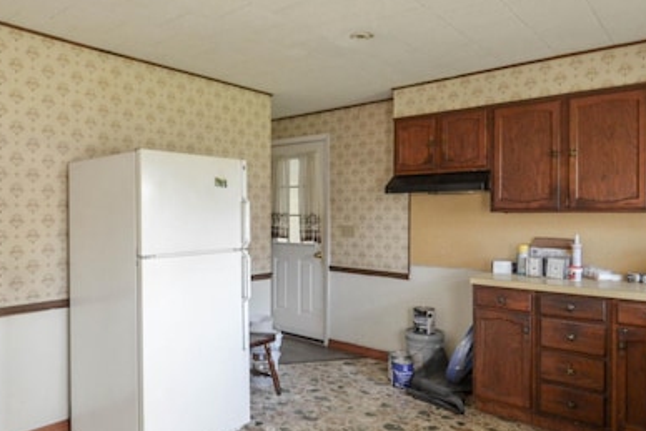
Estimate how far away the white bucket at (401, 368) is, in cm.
379.9
